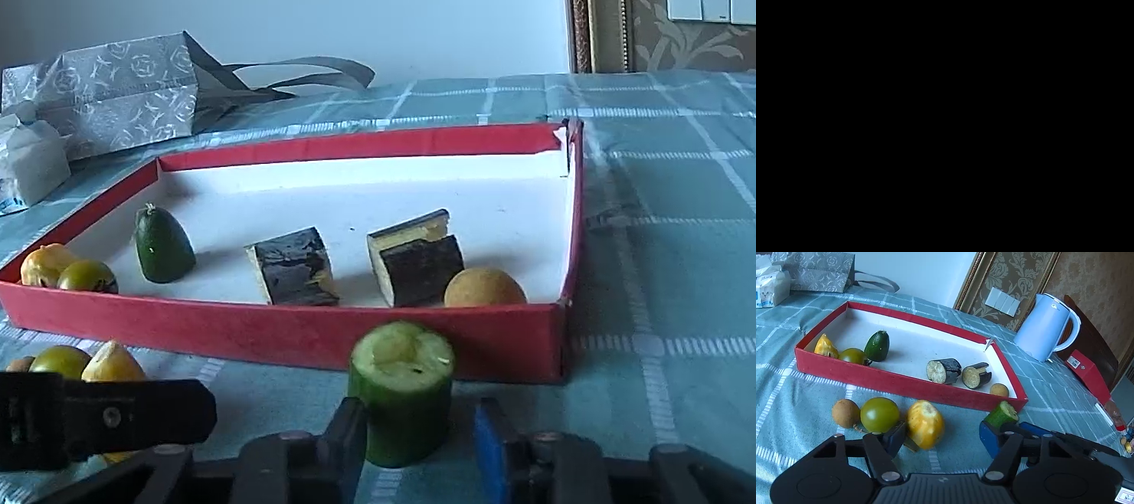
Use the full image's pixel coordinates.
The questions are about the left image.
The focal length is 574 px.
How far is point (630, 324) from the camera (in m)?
0.22
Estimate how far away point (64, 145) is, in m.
0.56
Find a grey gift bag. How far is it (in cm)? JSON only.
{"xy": [111, 91], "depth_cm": 55.6}
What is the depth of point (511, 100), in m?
0.54
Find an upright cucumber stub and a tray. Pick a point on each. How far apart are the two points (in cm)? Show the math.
Upright cucumber stub: pixel (404, 393), depth ≈ 14.8 cm
Tray: pixel (287, 332), depth ≈ 21.1 cm
Difference in the image plane ≈ 4.6 cm
Depth difference = 21.1 - 14.8 = 6.3 cm
Distance = √(difference in the image plane² + depth difference²) = √(4.6² + 6.3²) = 7.8 cm
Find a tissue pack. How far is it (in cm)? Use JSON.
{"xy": [0, 168], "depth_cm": 45.6}
